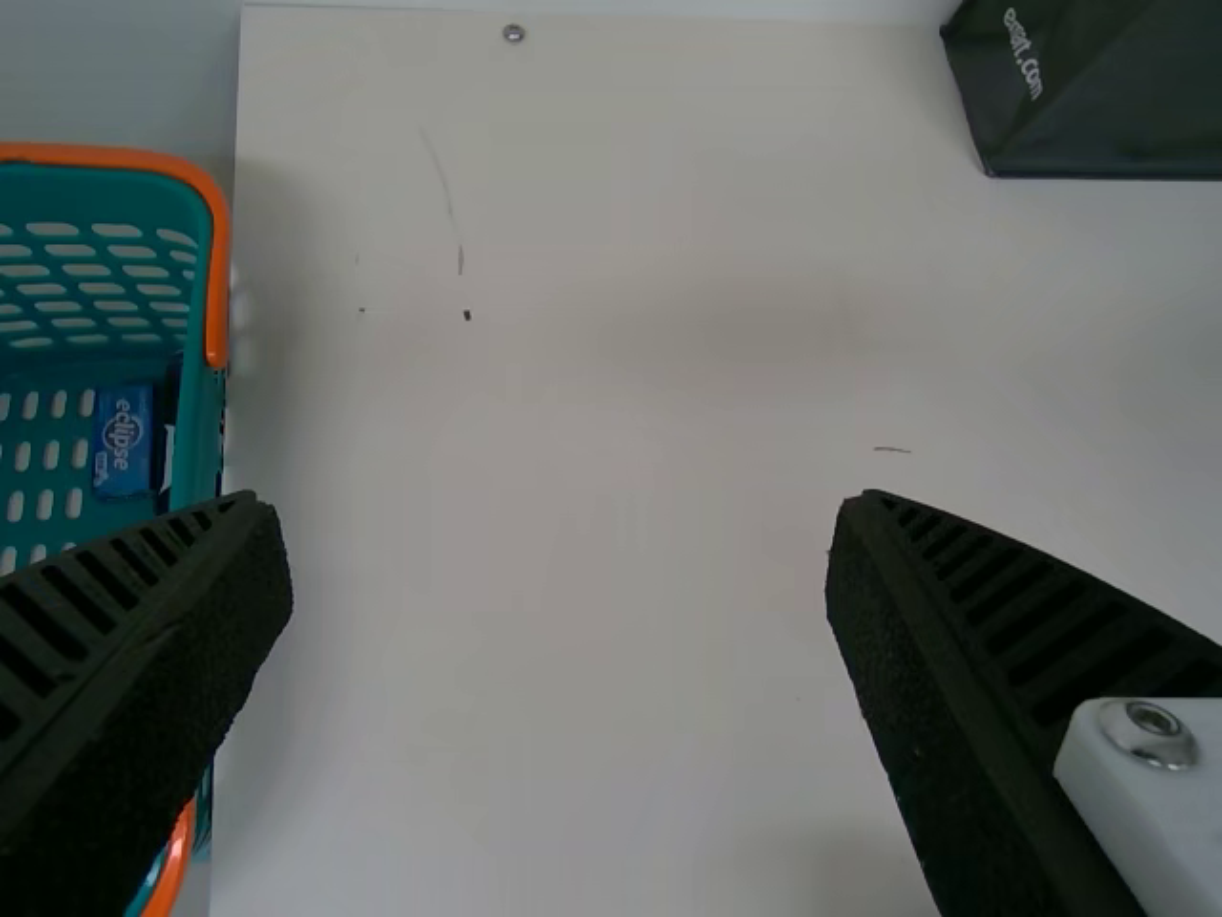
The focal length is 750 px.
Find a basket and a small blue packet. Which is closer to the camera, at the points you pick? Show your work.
Basket: pixel (111, 234), depth ≈ 41.5 cm
Small blue packet: pixel (125, 430), depth ≈ 48.5 cm
Comparison: 41.5 < 48.5
Answer: basket
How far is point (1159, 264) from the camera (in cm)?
49.4
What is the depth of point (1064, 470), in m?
0.440
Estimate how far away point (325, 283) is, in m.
0.418
